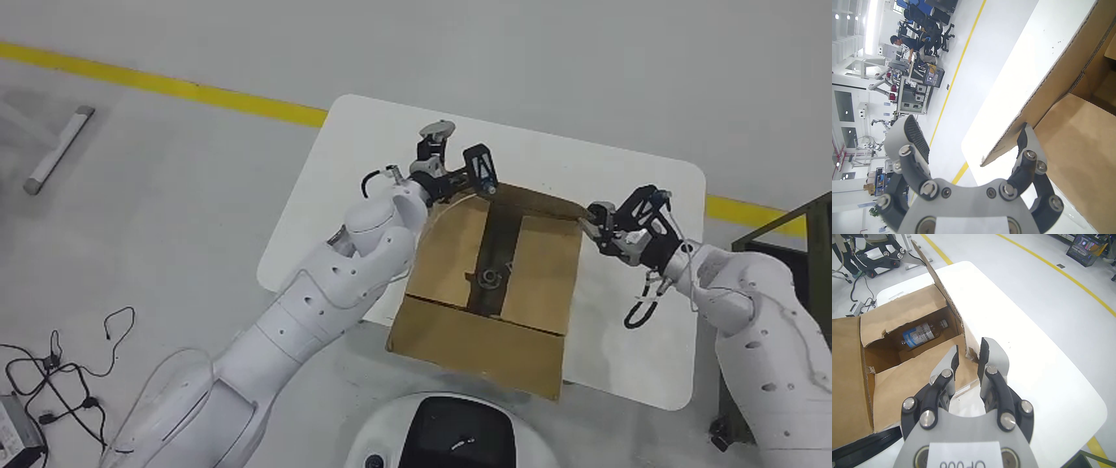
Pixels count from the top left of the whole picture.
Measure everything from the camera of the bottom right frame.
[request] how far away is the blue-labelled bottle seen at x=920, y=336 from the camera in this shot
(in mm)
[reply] approx. 361 millimeters
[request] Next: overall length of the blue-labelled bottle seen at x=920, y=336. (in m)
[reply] approx. 0.180 meters
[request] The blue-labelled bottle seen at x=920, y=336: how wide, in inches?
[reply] approx. 2.4 inches
